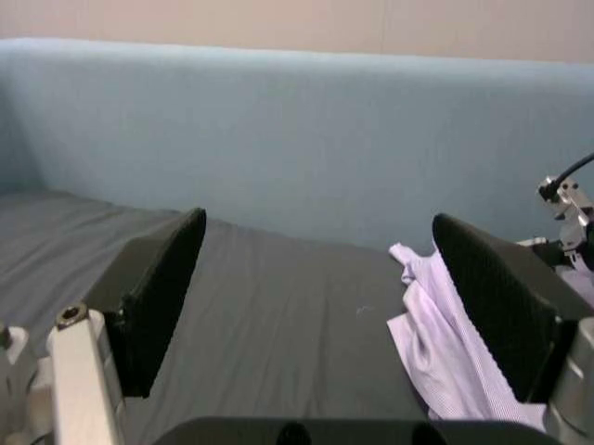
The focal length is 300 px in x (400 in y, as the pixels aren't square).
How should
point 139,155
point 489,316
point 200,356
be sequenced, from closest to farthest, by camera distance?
1. point 489,316
2. point 200,356
3. point 139,155

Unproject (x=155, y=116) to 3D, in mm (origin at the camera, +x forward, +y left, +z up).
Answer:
(901, 413, 240)

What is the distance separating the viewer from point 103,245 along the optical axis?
0.683 m

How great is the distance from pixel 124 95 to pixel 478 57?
996 millimetres

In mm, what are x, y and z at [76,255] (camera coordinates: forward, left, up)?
(641, 462, -50)

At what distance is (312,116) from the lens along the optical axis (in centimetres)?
80.0

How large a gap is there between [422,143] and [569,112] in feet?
0.998

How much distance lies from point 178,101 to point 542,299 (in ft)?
3.055

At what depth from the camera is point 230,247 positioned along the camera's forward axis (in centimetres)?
73.8

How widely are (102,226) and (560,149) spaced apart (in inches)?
43.33

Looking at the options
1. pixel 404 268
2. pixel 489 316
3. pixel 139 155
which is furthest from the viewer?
pixel 139 155

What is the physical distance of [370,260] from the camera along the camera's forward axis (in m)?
0.717

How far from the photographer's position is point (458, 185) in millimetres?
759

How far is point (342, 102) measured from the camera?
775 millimetres

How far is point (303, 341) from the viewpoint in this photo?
49.9cm

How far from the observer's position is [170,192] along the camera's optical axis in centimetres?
95.4

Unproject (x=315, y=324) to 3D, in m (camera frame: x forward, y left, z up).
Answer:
(0.530, -0.036, -0.132)

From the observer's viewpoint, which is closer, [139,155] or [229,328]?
[229,328]

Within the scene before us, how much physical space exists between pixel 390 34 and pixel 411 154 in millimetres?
262

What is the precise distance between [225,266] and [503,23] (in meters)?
0.818

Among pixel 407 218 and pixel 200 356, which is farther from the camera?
pixel 407 218

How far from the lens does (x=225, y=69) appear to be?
82.2cm

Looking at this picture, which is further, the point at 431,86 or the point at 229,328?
the point at 431,86
